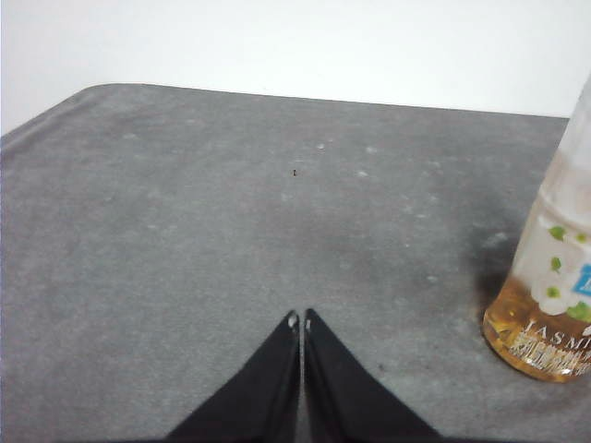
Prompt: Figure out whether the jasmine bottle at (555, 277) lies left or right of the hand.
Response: Right

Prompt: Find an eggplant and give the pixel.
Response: I'd need a view that shows the eggplant, and this one doesn't.

